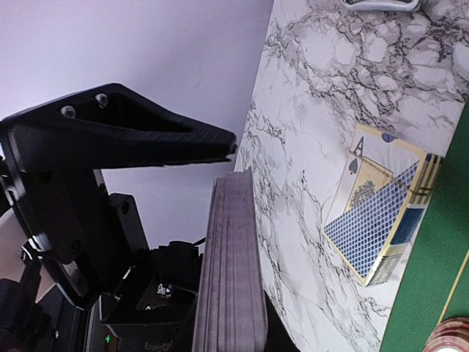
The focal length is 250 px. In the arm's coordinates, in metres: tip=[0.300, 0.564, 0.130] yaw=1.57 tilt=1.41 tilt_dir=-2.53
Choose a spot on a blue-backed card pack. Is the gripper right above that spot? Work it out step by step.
Blue-backed card pack: pixel (374, 220)
Where the gripper would land: (405, 279)
Gap right in the image ≈ -0.001 m
Gap up in the image ≈ 0.039 m
Image right, in the arm's axes = (cos(yaw), sin(yaw)) = (cos(1.57), sin(1.57)) = (0.001, 1.000)
Image up, in the arm's axes = (-sin(yaw), cos(yaw)) = (-1.000, 0.001)
Move = gap right × image right + gap up × image up = -0.001 × (0.001, 1.000) + 0.039 × (-1.000, 0.001) = (-0.039, -0.001) m
Goal = tip + move = (0.300, 0.564) + (-0.039, -0.001) = (0.261, 0.563) m
Length of the move = √((-0.039)² + (-0.001)²) = 0.039 m
Lined up (within 0.02 m)? 0.039 ≥ 0.02, so no
